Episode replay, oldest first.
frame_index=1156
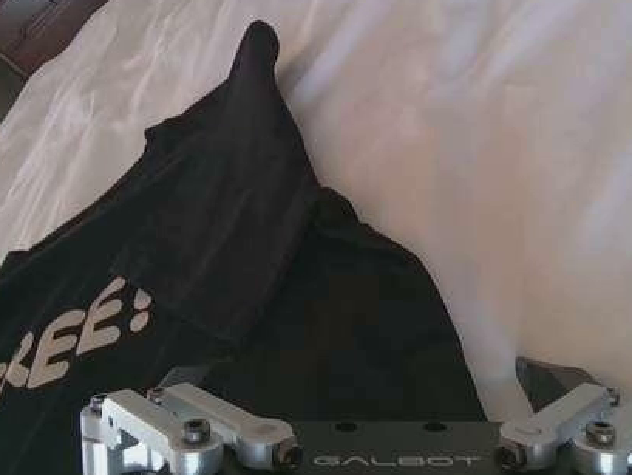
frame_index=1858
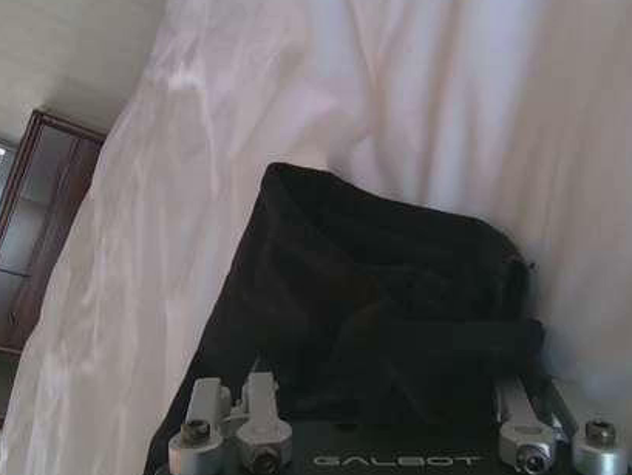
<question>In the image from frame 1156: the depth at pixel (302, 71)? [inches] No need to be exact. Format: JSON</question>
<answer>{"value_in": 18}</answer>
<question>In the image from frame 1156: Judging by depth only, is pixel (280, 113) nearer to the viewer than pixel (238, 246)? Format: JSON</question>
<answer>{"value": false}</answer>
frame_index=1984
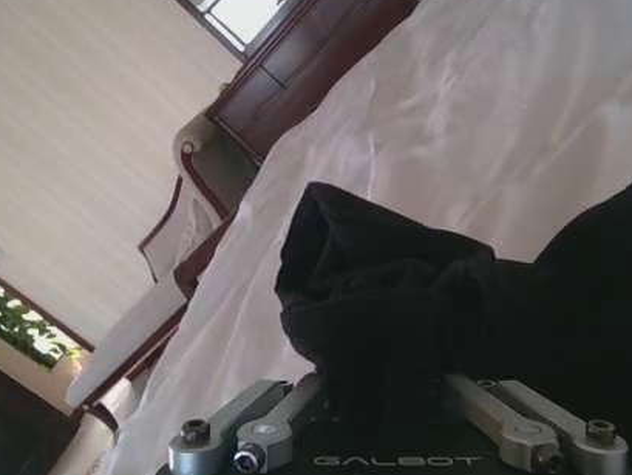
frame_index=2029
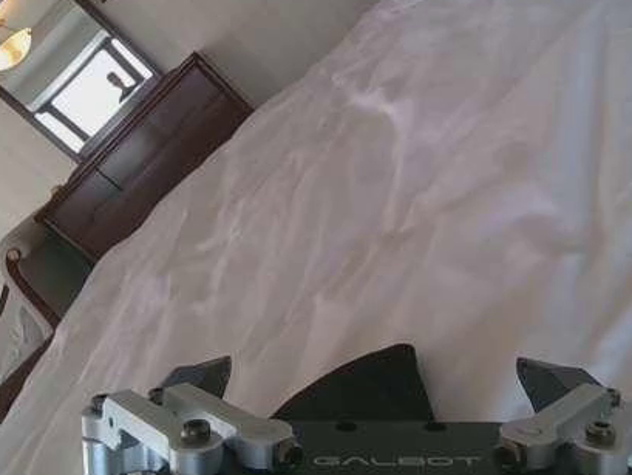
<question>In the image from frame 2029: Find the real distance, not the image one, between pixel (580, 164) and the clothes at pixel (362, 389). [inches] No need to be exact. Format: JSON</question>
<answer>{"value_in": 7}</answer>
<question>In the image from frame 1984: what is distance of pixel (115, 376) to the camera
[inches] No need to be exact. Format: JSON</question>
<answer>{"value_in": 143}</answer>
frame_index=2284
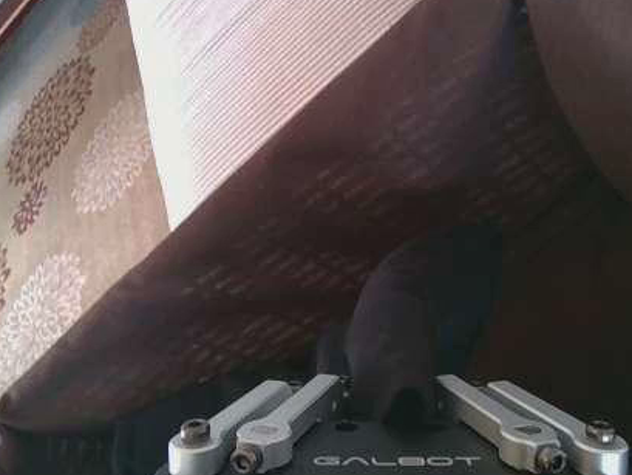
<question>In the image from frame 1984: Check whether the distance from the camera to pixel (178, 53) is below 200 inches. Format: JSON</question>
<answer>{"value": true}</answer>
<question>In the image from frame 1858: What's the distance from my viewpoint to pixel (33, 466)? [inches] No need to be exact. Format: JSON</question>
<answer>{"value_in": 28}</answer>
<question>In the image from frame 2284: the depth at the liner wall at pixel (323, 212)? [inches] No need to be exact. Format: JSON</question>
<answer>{"value_in": 13}</answer>
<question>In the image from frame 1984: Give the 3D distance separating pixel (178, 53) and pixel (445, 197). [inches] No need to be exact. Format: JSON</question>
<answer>{"value_in": 131}</answer>
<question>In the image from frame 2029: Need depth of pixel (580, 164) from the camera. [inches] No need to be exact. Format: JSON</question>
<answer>{"value_in": 14}</answer>
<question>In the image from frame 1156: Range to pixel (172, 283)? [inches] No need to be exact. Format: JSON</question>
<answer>{"value_in": 13}</answer>
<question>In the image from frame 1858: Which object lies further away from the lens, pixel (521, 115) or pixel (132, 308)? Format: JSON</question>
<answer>{"value": "pixel (132, 308)"}</answer>
